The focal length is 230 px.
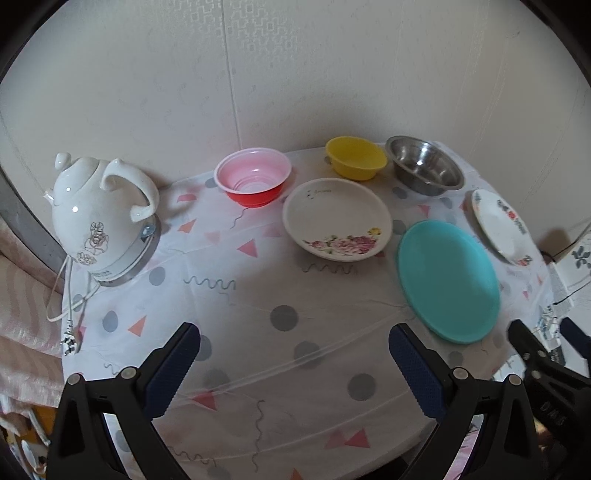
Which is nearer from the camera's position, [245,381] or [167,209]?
[245,381]

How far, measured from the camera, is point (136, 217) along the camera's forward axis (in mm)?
265

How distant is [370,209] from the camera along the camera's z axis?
0.386 meters

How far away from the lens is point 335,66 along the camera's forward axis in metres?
0.326

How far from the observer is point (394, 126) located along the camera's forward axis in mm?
508

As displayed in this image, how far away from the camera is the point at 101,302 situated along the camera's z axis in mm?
275

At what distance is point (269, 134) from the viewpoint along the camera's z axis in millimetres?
425

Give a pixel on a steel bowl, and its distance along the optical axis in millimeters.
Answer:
[424, 169], 464 millimeters

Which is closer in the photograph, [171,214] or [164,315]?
[164,315]

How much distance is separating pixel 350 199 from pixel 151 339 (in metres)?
0.401

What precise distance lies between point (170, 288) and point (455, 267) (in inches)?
18.34

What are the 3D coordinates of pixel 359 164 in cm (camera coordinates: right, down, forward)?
(15.0, -20.5, 46.3)

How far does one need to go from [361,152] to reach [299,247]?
284 millimetres

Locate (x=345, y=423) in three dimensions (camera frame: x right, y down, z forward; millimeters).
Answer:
(63, 198, 210)

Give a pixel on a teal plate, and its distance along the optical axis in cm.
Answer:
[448,281], 30.6 cm

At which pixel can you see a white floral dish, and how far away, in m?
(337, 218), 0.377 m

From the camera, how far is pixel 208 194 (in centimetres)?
41.0

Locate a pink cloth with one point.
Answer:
(22, 307)

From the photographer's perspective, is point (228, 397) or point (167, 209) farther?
point (167, 209)

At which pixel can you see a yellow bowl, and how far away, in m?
[355, 157], 0.461 m

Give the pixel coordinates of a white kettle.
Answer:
(98, 213)

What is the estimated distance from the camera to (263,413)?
0.706 feet

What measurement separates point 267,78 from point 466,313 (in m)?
0.525
